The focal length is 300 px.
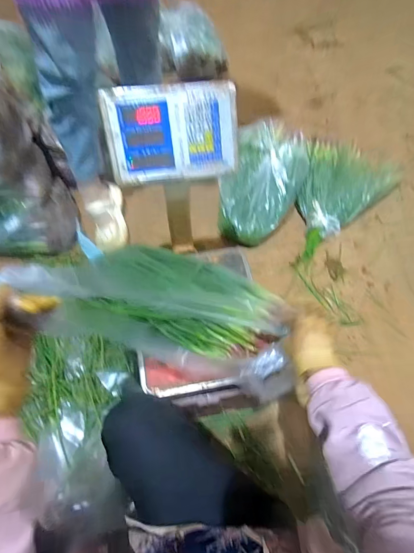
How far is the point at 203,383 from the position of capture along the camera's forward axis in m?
0.615

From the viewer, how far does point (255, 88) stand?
5.407ft

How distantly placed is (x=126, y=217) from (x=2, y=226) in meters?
0.373

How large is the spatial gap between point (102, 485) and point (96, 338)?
0.381 meters

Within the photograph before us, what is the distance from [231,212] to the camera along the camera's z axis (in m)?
1.028

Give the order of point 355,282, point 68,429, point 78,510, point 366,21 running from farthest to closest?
point 366,21 > point 355,282 > point 68,429 > point 78,510

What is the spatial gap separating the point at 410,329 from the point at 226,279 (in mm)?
682

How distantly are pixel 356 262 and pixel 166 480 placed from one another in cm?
92.9

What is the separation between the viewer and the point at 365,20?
6.085 feet

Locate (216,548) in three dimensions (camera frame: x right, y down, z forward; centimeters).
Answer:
(1.1, 31.4, 30.3)

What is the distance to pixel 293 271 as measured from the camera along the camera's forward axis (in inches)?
40.84

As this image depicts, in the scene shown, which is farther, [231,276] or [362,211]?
[362,211]

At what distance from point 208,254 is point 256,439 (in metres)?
0.513

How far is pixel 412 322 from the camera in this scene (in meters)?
0.943

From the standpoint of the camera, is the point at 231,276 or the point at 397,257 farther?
the point at 397,257

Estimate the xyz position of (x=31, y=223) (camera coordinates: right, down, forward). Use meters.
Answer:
(-0.528, -0.147, 0.933)

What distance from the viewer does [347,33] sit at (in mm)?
1805

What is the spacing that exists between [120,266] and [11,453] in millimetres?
423

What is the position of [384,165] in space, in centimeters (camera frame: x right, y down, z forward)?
(64.3, -38.5, 116.5)

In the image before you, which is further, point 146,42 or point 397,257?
point 397,257

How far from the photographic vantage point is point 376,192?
1117 mm

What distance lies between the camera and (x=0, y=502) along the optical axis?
0.224 metres

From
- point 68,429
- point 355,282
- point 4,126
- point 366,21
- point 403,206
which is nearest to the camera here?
point 68,429
